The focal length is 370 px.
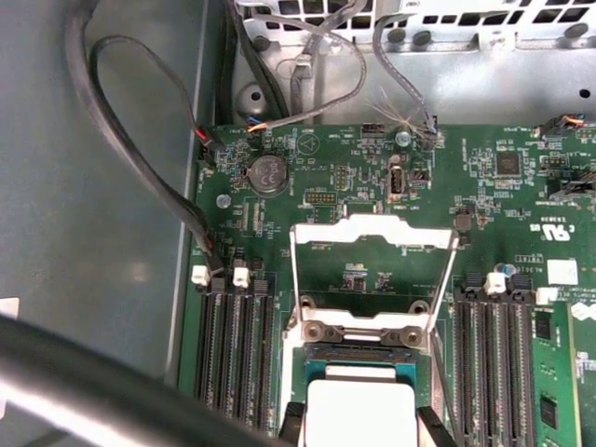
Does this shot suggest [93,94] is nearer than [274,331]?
Yes

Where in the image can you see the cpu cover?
(372, 234)

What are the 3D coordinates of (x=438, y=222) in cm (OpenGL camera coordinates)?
(7.0, 0.3, -18.5)

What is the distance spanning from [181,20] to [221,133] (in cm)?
5.8

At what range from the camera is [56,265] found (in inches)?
4.19

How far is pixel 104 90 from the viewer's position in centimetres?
12.5

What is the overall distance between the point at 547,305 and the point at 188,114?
0.179 m

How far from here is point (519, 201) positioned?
0.182m

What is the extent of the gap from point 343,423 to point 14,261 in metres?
0.124

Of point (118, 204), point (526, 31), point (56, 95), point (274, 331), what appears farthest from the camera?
point (526, 31)

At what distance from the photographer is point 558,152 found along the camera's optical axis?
184 mm

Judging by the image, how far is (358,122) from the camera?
0.211 meters

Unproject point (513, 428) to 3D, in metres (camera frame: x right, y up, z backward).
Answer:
(0.097, -0.090, -0.164)

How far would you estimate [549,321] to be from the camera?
15.2 cm

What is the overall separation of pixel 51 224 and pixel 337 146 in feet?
0.452

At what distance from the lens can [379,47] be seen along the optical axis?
142 mm

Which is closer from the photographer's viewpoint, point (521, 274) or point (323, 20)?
point (521, 274)

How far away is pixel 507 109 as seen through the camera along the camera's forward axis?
0.677 ft
